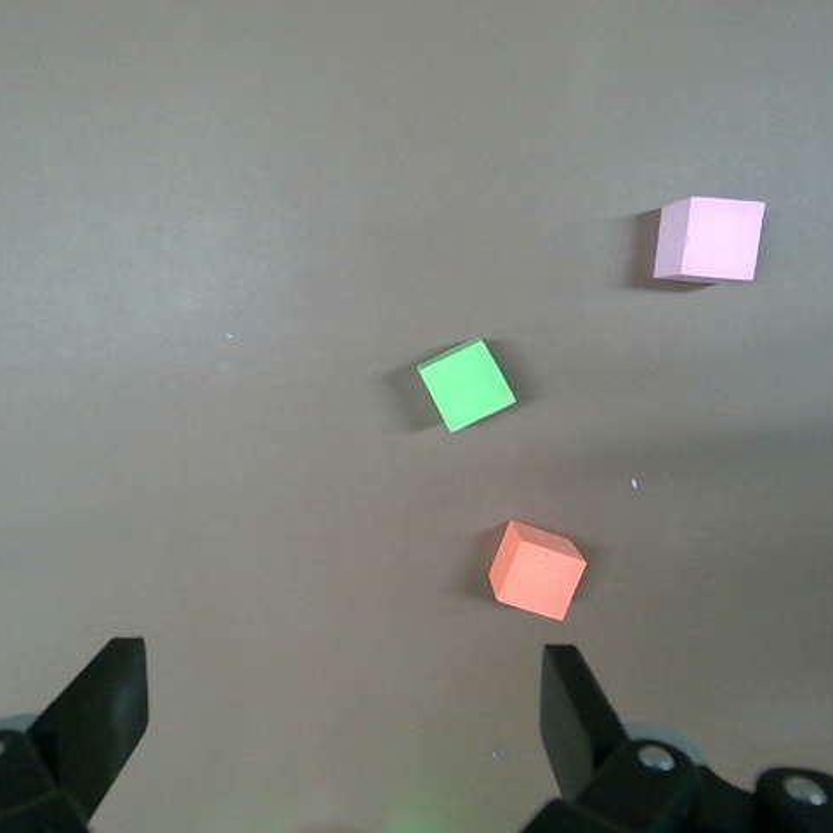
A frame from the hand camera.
gripper aperture needed for the pink block at pixel column 707, row 243, in cm? Roughly is fine. Return JSON. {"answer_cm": 8}
how wide would u say the green block at pixel column 469, row 389 is
(in cm) Roughly is fine. Return JSON. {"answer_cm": 6}
